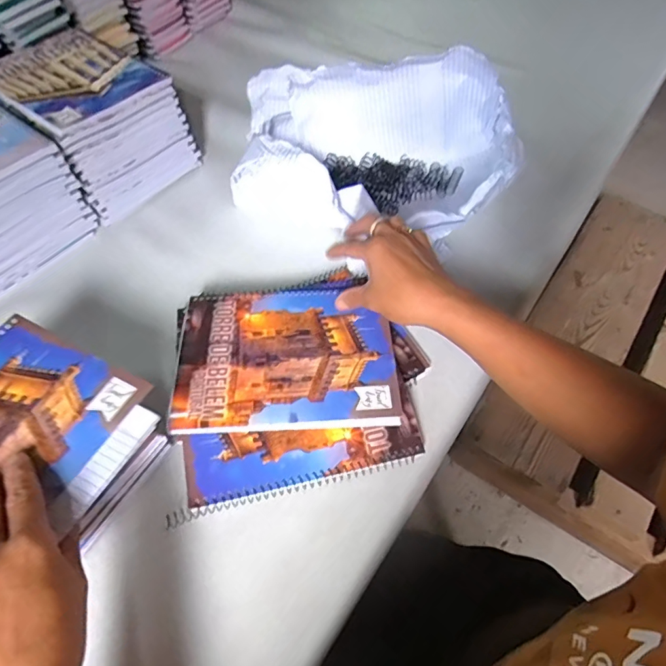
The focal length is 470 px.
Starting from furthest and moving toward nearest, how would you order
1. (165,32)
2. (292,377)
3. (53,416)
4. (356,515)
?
(165,32)
(292,377)
(356,515)
(53,416)

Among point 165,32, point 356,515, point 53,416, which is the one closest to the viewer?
point 53,416

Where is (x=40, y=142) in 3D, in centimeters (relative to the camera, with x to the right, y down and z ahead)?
(-29.7, -19.4, 48.2)

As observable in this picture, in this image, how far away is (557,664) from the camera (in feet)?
0.871

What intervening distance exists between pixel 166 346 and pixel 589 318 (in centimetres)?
111.8

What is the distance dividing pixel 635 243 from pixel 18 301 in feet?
4.995

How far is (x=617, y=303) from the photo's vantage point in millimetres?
1280

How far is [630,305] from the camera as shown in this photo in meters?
1.280

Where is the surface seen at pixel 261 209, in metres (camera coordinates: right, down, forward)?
(-0.083, -0.143, 0.548)

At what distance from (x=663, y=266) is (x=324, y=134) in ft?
4.011

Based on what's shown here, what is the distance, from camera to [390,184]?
59.0cm

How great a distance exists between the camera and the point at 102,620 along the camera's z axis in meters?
0.340

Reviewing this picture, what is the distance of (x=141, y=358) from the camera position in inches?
18.55

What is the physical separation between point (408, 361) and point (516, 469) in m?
0.733

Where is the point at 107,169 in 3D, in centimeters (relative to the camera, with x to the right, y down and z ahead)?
(-26.1, -19.0, 54.9)

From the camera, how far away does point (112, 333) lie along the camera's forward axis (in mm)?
486

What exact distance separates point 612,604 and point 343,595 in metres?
0.181

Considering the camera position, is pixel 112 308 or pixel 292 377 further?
pixel 112 308

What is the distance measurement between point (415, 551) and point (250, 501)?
0.230 meters

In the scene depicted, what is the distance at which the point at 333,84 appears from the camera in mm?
565

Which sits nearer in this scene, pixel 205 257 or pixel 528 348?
pixel 528 348

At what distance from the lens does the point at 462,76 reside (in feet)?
1.837

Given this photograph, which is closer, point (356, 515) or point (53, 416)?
point (53, 416)
